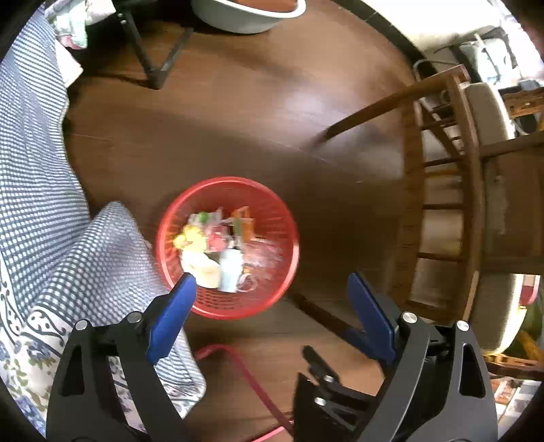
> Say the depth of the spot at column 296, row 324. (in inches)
21.0 in
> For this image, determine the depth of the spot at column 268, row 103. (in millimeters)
507 mm
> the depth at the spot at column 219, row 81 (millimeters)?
453 mm
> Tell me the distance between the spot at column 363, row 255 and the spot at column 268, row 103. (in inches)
21.5 in
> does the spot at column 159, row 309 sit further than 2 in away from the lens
yes
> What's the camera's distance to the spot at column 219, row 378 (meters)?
0.433 m
